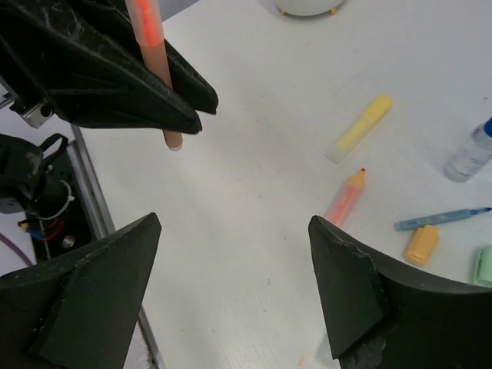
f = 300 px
Depth of the orange highlighter near (349, 194) from the viewer? -> Around 0.374 metres.
With 0.26 metres more along my pointing direction, would I still be short of the blue marker? (Y/N) -> N.
Tool tip moves 0.34 metres along its heading. Still short of the blue-capped bottle afterwards? (Y/N) -> N.
How far do the fingertips need to slide left or right to match up with the blue-capped bottle? -> Roughly 0.246 metres to the right.
Sideways adjustment for the blue marker? -> Close to 0.253 metres to the right.
Give the lateral move that would center the gripper on the orange highlighter near (349, 194). -> It's 0.134 metres to the right.
